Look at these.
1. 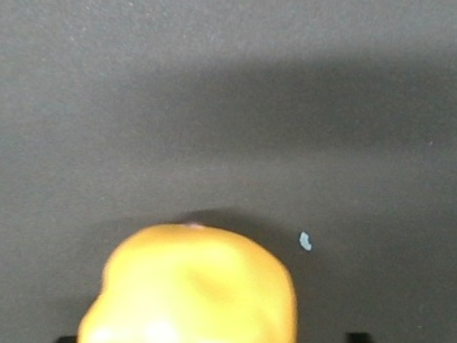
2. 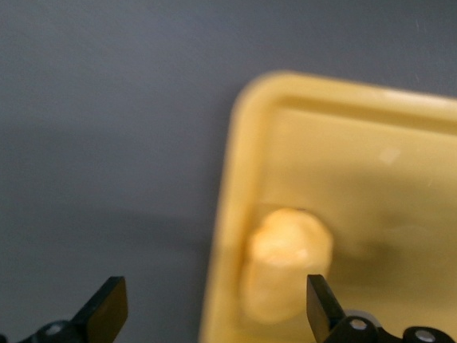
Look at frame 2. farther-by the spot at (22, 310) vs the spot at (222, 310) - 44 mm.
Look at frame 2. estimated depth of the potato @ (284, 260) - 222 mm.
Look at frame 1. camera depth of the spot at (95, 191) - 164 mm.
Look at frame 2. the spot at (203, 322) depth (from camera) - 298 mm.
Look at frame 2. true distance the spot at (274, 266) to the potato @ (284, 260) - 8 mm.
